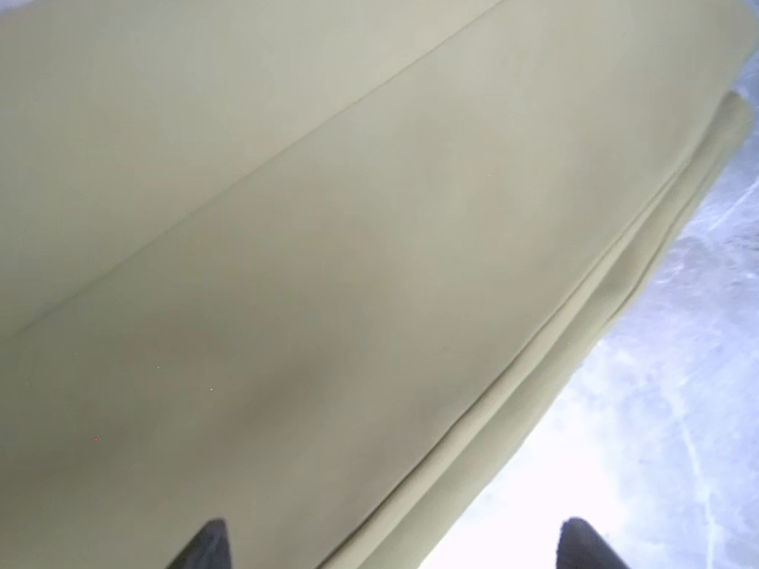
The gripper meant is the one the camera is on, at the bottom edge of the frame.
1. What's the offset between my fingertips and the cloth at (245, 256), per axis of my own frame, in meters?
left by 0.053 meters, then up by 0.011 meters, then forward by 0.101 meters
